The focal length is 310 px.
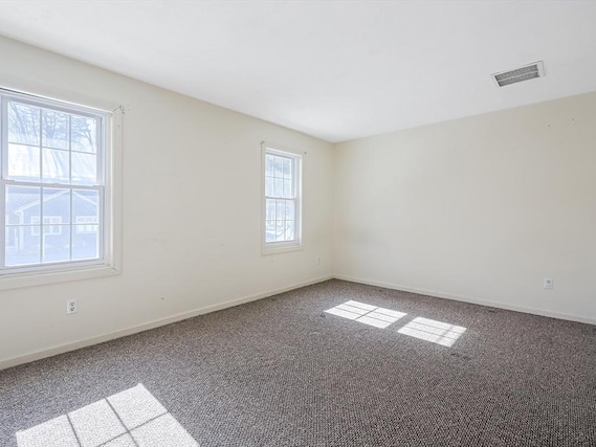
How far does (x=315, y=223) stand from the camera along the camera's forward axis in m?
5.32

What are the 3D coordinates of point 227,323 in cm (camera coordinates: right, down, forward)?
(-76, 110, 337)

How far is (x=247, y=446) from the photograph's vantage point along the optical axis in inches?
62.2

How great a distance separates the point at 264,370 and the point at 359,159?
391 centimetres

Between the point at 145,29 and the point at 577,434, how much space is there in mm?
3753

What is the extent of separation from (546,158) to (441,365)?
9.24ft

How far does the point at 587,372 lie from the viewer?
7.38 feet

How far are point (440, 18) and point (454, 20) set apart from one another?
0.11m

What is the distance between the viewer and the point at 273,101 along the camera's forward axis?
364cm

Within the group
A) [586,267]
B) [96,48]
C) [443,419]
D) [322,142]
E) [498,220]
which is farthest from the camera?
[322,142]

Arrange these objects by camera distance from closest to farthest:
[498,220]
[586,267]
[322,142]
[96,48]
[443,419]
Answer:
[443,419]
[96,48]
[586,267]
[498,220]
[322,142]

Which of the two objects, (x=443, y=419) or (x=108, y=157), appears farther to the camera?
(x=108, y=157)

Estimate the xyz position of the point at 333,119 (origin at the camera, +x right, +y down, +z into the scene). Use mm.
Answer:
(508, -1454, 4273)

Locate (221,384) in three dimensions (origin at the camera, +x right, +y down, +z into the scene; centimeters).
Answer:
(-53, 113, 217)

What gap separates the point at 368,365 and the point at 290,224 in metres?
2.92

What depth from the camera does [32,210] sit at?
8.58ft

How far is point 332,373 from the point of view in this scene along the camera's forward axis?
90.8 inches

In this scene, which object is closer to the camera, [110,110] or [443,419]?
[443,419]

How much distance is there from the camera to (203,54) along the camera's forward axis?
104 inches

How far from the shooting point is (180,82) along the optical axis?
10.4ft

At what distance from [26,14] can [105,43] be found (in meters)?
0.46

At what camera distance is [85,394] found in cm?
209

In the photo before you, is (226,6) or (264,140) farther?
(264,140)
